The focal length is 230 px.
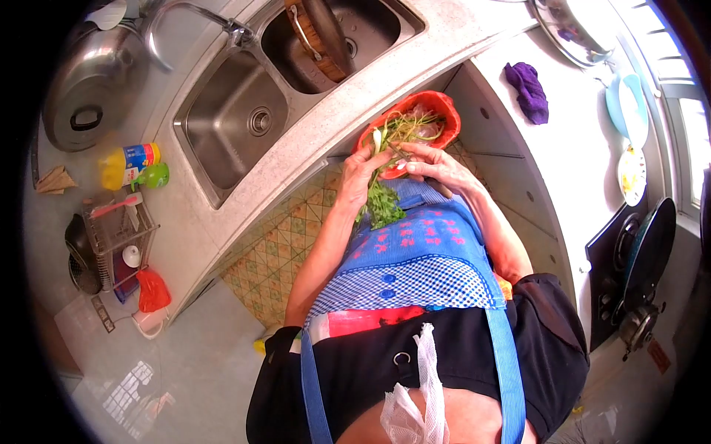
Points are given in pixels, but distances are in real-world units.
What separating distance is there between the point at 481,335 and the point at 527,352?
2.09 inches

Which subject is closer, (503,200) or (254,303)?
(503,200)

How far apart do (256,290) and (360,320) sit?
5.927 feet

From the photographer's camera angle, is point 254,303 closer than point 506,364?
No

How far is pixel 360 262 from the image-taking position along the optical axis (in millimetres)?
310

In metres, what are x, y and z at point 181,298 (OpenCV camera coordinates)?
(-0.893, 0.370, 0.738)

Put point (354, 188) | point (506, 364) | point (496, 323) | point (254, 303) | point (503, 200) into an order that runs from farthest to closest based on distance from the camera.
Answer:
point (254, 303) → point (503, 200) → point (354, 188) → point (496, 323) → point (506, 364)

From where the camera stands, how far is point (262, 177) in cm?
50.5

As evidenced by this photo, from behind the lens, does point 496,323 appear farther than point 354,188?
No

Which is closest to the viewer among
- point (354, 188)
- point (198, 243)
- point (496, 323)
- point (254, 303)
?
point (496, 323)

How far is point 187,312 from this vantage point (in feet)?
4.48

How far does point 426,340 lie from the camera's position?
0.17 m

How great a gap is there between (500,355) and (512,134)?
0.54 m

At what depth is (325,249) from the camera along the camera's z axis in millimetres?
358

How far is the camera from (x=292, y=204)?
1.35m

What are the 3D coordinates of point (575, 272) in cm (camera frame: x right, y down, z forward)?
(65.3, 16.8, 49.5)

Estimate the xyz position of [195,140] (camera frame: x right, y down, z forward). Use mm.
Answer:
(-675, -305, 640)

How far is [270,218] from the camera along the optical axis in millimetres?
1391

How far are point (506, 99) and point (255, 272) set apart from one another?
1.86m

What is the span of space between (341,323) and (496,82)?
57.1 centimetres

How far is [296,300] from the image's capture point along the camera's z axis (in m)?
0.35

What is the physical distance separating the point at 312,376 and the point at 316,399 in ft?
0.09

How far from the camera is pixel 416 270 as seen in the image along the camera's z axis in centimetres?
25.9
